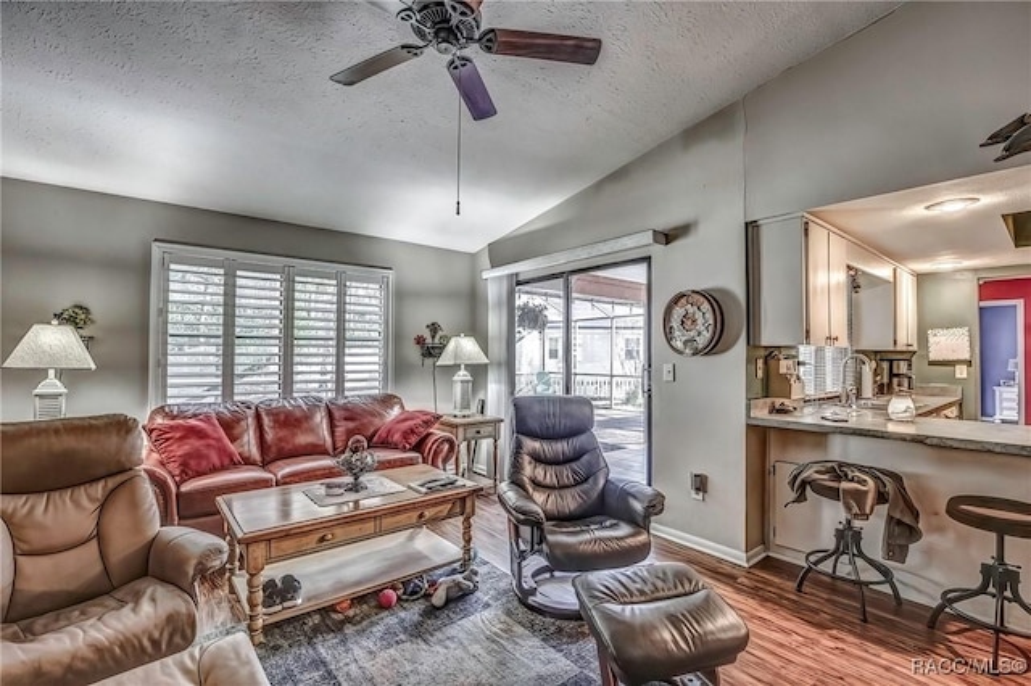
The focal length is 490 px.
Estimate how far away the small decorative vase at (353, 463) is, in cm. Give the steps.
Endpoints: (356, 434), (356, 492)
Real span ≈ 34.6 cm
Span in pixels = 492 − 434 = 58 px
Distance = focal length × real span ÷ span in pixels = 490 × 34.6 ÷ 58 = 292.3 cm
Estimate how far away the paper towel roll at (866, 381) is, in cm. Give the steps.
Endpoints: (866, 364), (866, 398)
Real span ≈ 29.3 cm
Span in pixels = 398 − 364 = 34 px
Distance = focal length × real span ÷ span in pixels = 490 × 29.3 ÷ 34 = 422.3 cm
